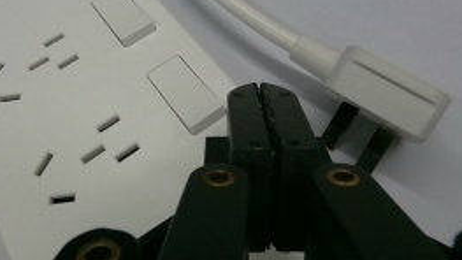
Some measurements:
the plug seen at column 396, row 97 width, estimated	1.6 cm
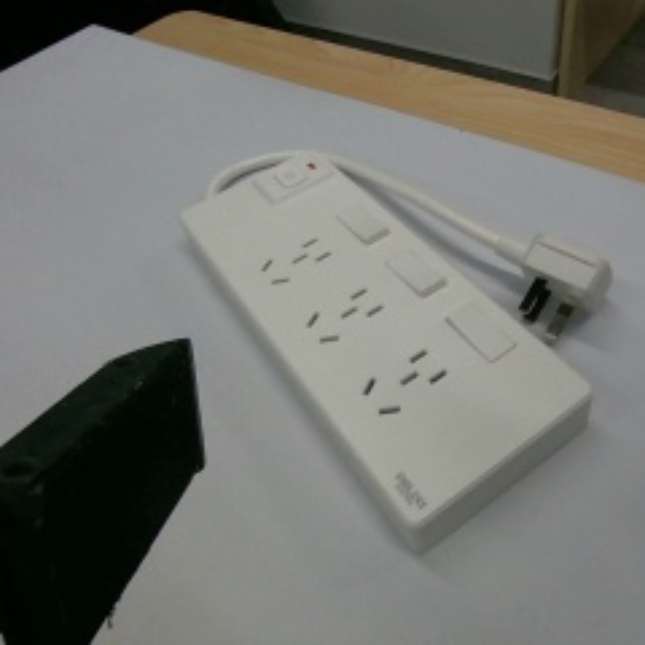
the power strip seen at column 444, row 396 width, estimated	8.5 cm
